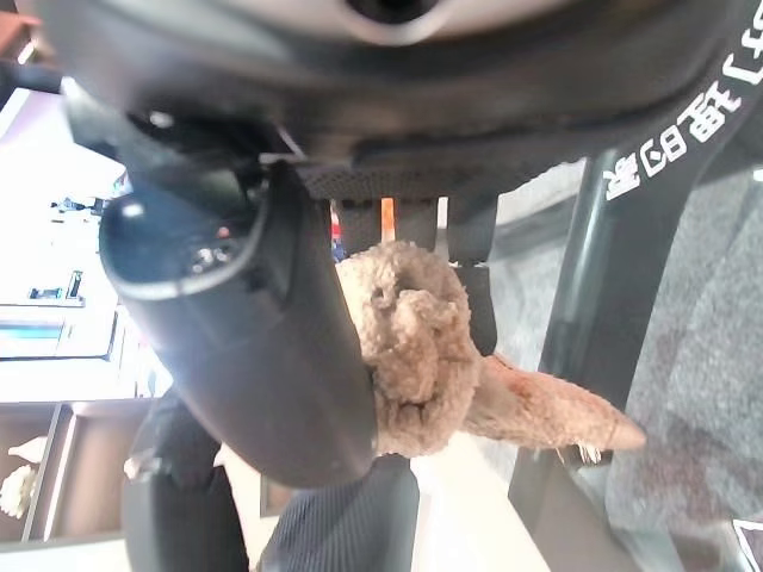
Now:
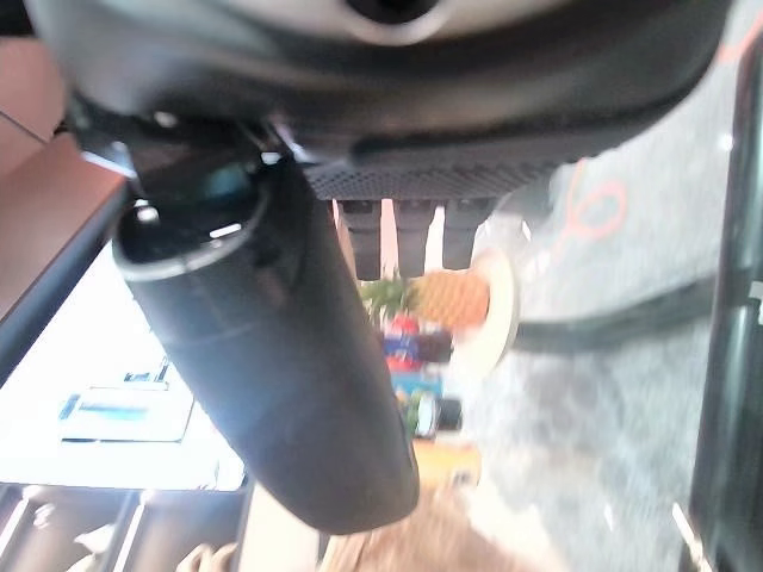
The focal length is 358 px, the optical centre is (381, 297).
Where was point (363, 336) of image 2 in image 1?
moved
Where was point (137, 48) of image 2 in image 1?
on the gripper
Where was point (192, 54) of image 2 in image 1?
on the gripper
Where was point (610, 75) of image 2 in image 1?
on the gripper
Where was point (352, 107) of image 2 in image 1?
on the gripper
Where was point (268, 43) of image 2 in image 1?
on the gripper
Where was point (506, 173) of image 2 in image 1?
on the gripper
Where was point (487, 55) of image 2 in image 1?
on the gripper
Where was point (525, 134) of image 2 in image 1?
on the gripper
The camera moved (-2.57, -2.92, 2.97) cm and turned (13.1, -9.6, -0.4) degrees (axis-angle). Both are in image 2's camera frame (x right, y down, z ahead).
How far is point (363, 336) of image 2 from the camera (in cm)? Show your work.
In image 1: it moved, so can't triangulate
Depth ≈ 7.5 cm
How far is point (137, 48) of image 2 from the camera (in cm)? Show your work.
In image 1: it moves with the camera, so can't triangulate
Depth ≈ 4.1 cm
